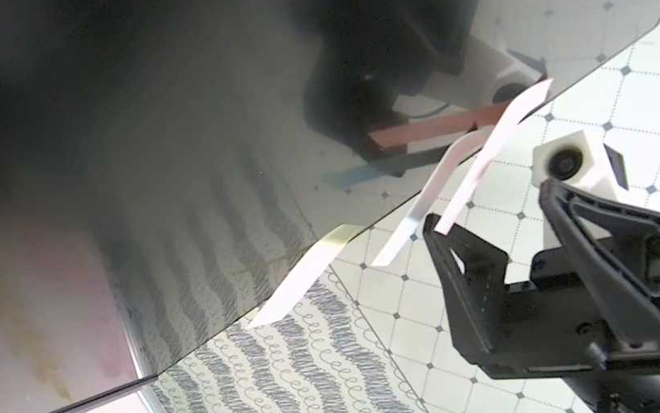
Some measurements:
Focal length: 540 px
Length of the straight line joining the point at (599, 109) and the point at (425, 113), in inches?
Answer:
14.4 inches
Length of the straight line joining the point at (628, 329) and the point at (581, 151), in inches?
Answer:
4.2 inches
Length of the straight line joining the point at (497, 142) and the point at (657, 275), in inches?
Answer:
4.0 inches
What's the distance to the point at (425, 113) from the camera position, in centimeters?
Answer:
20.5 centimeters
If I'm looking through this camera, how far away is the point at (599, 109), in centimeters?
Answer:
52.7 centimeters
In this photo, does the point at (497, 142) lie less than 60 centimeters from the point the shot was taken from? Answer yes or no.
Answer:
yes
